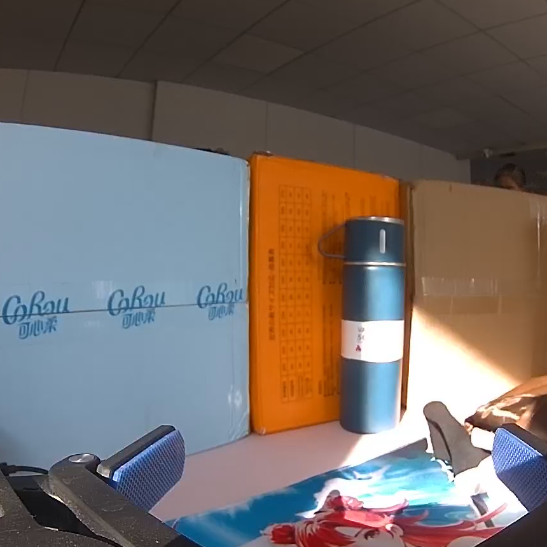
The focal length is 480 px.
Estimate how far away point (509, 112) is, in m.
4.292
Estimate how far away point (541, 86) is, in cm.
358.1
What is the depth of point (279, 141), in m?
4.417
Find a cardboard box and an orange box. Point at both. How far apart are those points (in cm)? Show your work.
Cardboard box: pixel (502, 307), depth: about 59.0 cm
Orange box: pixel (297, 201), depth: about 48.3 cm
Difference across the image: about 27.6 cm
Depth difference = 59.0 - 48.3 = 10.7 cm
Straight-line distance = sqrt(difference across the image^2 + depth difference^2) = sqrt(27.6^2 + 10.7^2) = 29.6 cm
